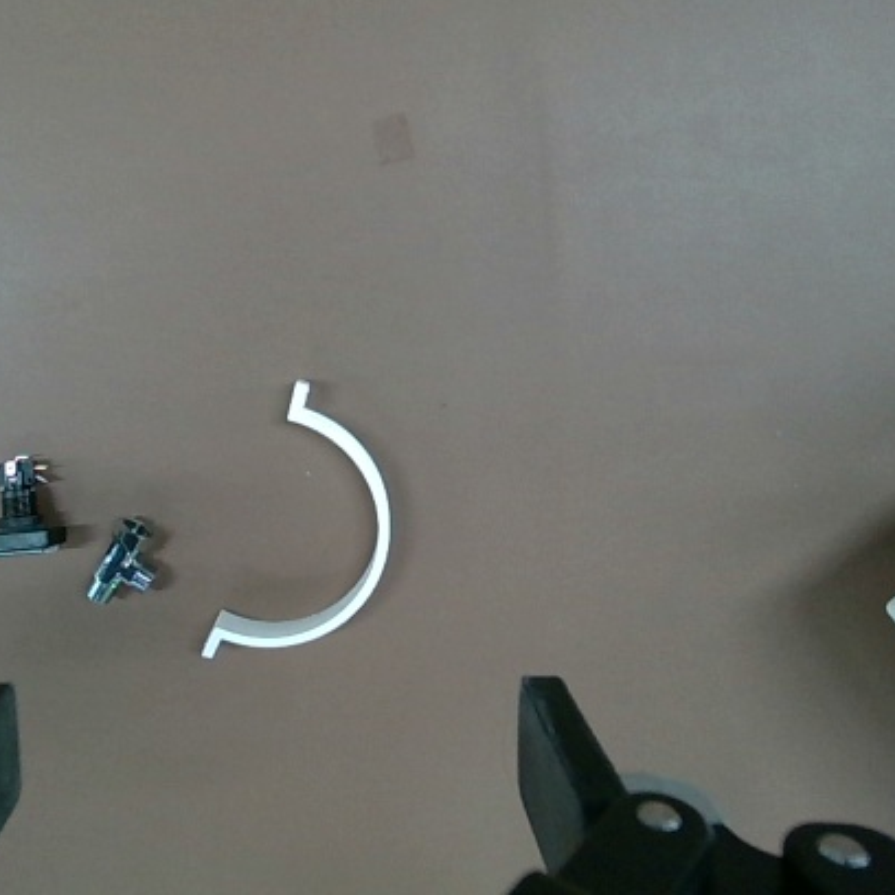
* **jaw tips to the white curved strip located at (240, 630) forward along the gripper's axis:** 39.4 cm.
* **the white curved strip located at (240, 630) offset from gripper (L/R):** Left: 4.9 cm.
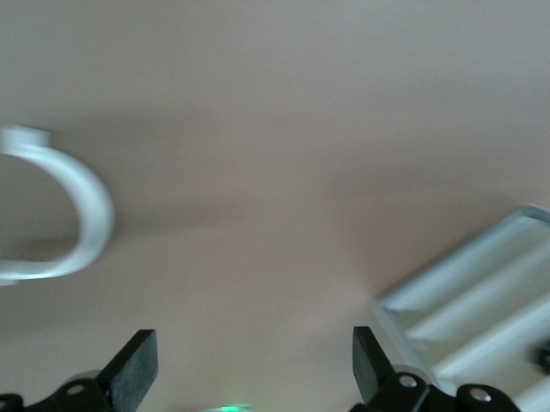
* **jaw tips to the white curved strip forward along the gripper's axis:** 19.2 cm.
* **the white curved strip offset from gripper (L/R):** Left: 25.4 cm.
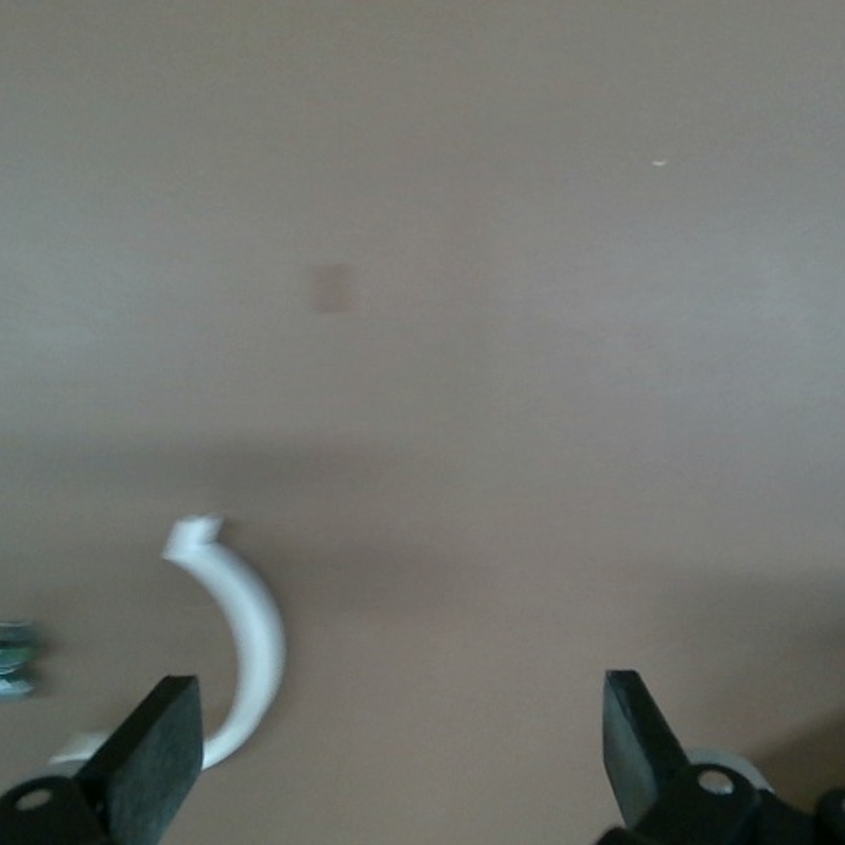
* **jaw tips to the white curved strip forward along the gripper's axis:** 26.3 cm.
* **the white curved strip offset from gripper (L/R):** Left: 12.0 cm.
